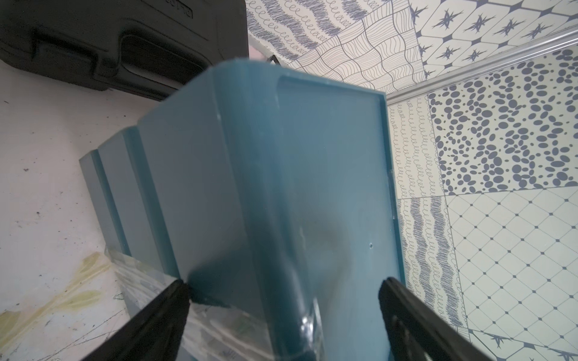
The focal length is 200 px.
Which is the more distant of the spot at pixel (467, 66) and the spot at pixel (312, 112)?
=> The spot at pixel (467, 66)
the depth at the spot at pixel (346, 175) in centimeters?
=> Approximately 11.7 cm
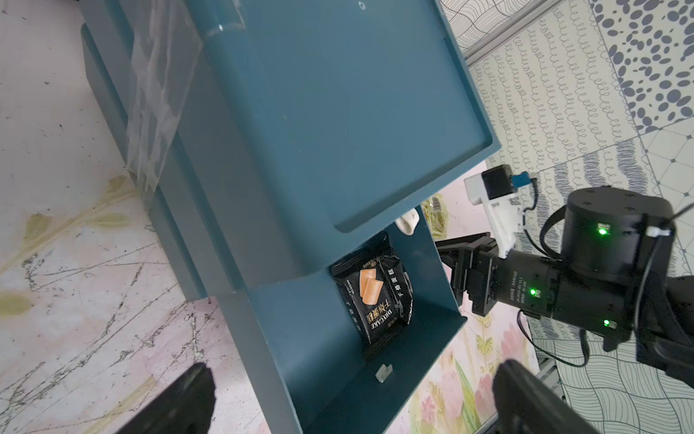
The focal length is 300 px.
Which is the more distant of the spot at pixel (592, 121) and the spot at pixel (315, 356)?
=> The spot at pixel (592, 121)
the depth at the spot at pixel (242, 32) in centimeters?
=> Approximately 10.5 cm
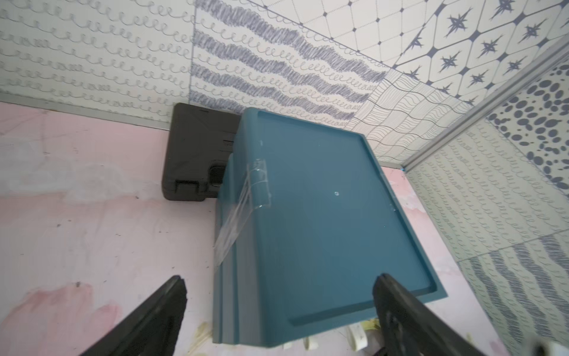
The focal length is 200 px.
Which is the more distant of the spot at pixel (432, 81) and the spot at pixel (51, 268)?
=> The spot at pixel (432, 81)
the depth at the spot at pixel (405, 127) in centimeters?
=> Approximately 63.4 cm
